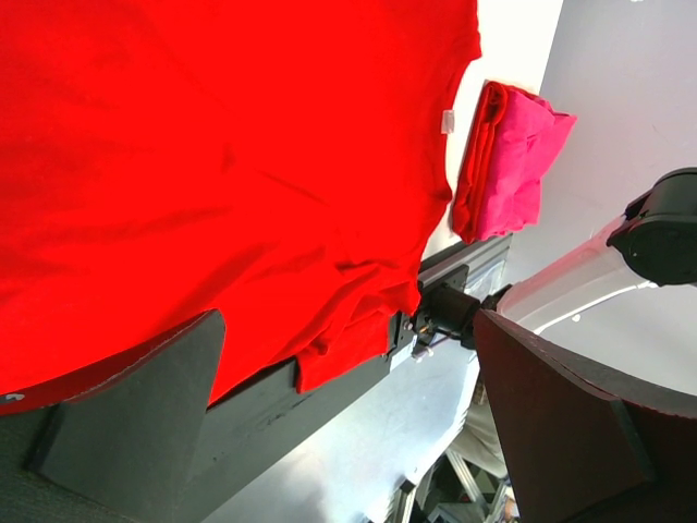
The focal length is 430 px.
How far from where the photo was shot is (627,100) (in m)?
0.67

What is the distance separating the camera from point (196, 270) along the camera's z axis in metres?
0.30

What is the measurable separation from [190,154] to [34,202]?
0.09 meters

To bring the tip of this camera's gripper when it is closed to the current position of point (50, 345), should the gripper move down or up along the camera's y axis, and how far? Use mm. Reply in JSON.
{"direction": "down", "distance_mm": 27}

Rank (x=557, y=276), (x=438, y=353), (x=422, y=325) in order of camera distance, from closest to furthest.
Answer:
(x=557, y=276), (x=422, y=325), (x=438, y=353)

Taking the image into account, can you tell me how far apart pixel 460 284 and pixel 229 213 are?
486 millimetres

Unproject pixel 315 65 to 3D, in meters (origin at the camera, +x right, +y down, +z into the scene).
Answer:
(-0.027, -0.151, 0.318)

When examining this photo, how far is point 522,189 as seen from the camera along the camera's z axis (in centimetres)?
66.3

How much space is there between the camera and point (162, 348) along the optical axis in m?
0.10

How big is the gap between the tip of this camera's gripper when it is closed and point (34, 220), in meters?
0.18

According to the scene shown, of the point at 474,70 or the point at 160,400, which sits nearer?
the point at 160,400

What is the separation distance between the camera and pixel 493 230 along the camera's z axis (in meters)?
0.63

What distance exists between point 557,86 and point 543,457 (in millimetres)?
777

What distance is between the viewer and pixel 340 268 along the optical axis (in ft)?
1.44

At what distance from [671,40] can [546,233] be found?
342 millimetres

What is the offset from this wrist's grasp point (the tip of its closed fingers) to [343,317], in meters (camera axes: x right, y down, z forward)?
(-0.007, 0.035, 0.304)

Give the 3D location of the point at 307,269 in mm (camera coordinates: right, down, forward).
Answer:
(-40, 1, 394)

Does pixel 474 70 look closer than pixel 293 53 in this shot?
No

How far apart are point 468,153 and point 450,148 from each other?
0.04 m

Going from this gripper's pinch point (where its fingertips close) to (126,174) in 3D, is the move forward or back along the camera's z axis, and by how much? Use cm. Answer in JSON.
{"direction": "forward", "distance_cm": 9.4}

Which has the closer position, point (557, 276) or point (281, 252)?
point (281, 252)

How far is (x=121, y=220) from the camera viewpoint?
0.820 feet

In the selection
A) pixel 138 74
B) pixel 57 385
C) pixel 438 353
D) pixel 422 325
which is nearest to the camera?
pixel 57 385

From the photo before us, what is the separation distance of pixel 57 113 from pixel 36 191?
0.131 ft

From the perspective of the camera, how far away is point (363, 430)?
2.092ft

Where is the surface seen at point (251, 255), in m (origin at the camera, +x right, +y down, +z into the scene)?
(-0.079, -0.010, 0.334)

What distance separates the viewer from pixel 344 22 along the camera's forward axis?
0.32 metres
